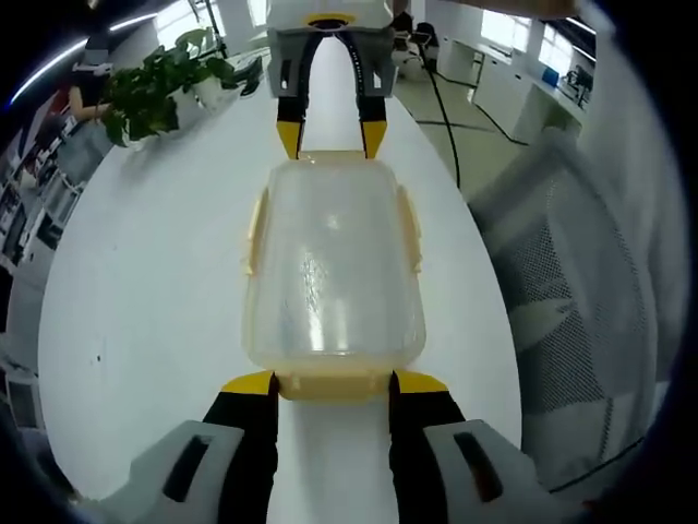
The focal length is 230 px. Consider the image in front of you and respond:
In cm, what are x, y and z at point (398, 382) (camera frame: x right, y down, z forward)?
(2.4, 5.3, 9.3)

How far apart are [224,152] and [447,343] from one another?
0.459 meters

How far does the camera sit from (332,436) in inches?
6.67

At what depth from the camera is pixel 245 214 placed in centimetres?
28.0

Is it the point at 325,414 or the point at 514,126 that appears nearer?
the point at 325,414

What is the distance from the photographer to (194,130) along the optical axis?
1.373 ft

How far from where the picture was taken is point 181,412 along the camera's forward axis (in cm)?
17.2

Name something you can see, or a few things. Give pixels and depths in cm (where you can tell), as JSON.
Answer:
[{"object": "potted plant", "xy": [164, 93]}, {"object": "white table", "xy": [153, 284], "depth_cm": 24.1}, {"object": "black cable", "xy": [442, 109]}, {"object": "grey mesh chair", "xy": [567, 251]}, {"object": "clear plastic container", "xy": [333, 273]}]

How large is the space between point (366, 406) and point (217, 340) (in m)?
0.166

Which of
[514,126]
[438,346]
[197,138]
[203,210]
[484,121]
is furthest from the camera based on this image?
[484,121]

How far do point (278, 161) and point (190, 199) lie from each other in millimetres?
159

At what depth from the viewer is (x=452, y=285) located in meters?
0.230

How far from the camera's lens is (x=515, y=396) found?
0.169 metres

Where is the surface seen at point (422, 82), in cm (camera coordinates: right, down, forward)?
(102.2, -239.7, 222.2)

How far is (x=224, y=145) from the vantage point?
0.363 meters

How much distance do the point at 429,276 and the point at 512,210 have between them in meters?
0.148

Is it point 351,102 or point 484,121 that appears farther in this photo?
point 484,121

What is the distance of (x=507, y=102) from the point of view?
4.642 feet
